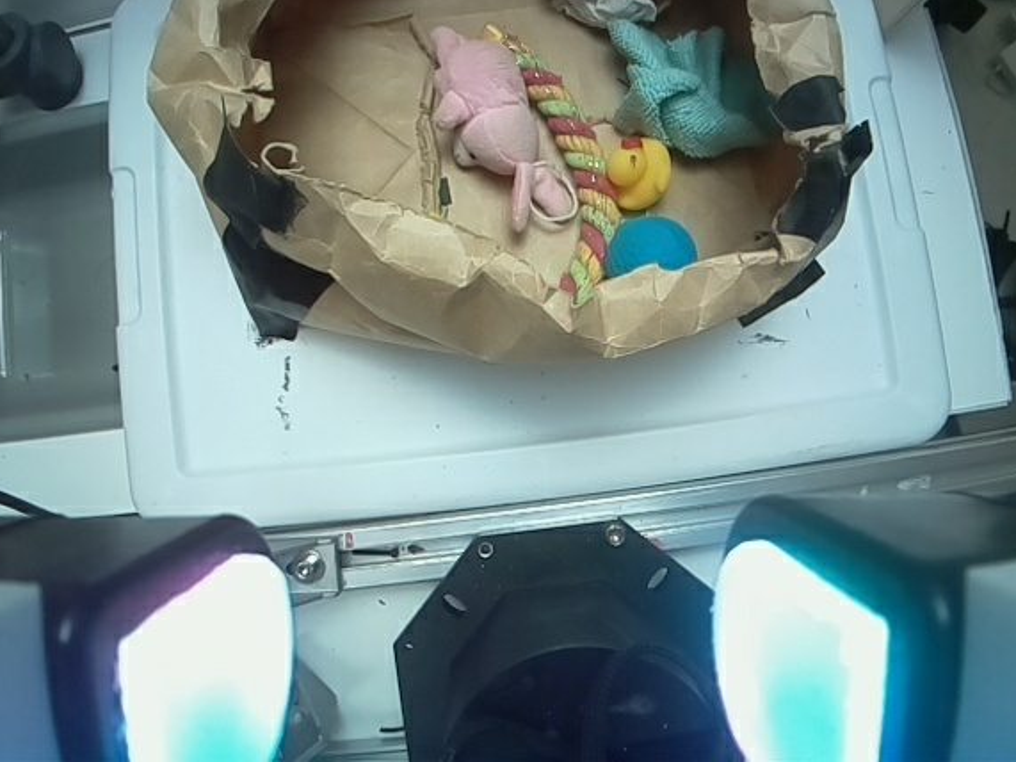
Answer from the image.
Prompt: Which way across the photo must the yellow duck be dragged so that it reaches the pink bunny? Answer right or left.
Response: left

Prompt: To bring the pink bunny to the paper bag seen at (292, 95), should the robot move it toward the left or the right side of the image?
Response: left

Prompt: Is a gripper opening of 6cm wide enough to fit around the yellow duck?
Response: yes

